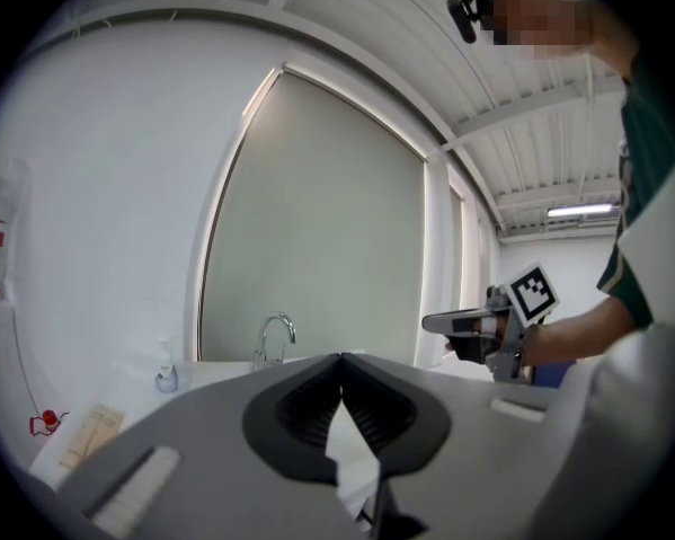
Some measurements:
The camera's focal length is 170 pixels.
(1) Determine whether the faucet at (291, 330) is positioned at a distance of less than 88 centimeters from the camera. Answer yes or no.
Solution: Yes
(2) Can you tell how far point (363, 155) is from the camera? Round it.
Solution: About 106 centimeters.
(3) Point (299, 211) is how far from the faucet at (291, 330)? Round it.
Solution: It comes to 59 centimeters.
